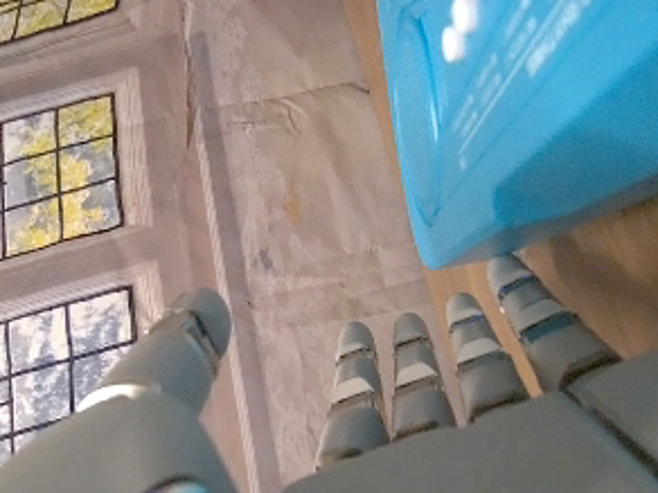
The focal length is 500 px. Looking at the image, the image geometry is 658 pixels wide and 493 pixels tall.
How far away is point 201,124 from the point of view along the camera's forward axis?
59.1 centimetres

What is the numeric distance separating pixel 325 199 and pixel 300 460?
25.0 cm

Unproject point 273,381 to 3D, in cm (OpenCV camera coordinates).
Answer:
(-5.3, 12.2, 47.6)

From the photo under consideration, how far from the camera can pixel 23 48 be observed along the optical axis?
26.41 inches

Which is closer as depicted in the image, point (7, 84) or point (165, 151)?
point (165, 151)

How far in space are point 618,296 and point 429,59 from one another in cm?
9.3

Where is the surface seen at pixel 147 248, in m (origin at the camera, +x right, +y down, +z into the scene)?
(-0.190, 0.005, 0.538)

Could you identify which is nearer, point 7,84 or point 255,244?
point 255,244

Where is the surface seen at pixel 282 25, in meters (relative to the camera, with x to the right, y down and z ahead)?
(-0.054, -0.237, 0.633)

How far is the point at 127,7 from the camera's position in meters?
0.670

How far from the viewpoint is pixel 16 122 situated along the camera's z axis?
625mm

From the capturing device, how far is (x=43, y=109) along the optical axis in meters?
0.626

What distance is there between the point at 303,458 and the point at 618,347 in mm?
339

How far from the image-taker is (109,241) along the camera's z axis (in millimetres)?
545

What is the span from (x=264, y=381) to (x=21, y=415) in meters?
0.244

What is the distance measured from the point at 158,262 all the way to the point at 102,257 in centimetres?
6.2

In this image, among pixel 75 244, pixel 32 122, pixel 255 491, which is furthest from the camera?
pixel 32 122

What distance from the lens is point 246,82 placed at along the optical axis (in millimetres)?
609

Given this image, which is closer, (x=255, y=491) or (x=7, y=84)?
(x=255, y=491)

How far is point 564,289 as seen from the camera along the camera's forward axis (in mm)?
200

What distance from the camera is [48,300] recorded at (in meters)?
0.530

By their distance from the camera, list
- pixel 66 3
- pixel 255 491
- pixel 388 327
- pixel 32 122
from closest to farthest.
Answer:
pixel 255 491, pixel 388 327, pixel 32 122, pixel 66 3

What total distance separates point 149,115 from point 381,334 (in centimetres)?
35.4
